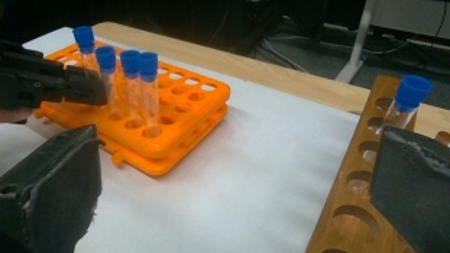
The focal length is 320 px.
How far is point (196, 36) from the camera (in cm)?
168.6
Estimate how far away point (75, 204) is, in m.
0.08
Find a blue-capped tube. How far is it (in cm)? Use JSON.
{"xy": [149, 93], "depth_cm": 25.3}
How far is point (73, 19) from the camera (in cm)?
139.3
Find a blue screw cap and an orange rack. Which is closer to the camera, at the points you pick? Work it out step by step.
Blue screw cap: at (415, 86), depth ≈ 18.5 cm
Orange rack: at (194, 96), depth ≈ 32.9 cm
Depths: 18.5 < 32.9
Closer to the camera: blue screw cap
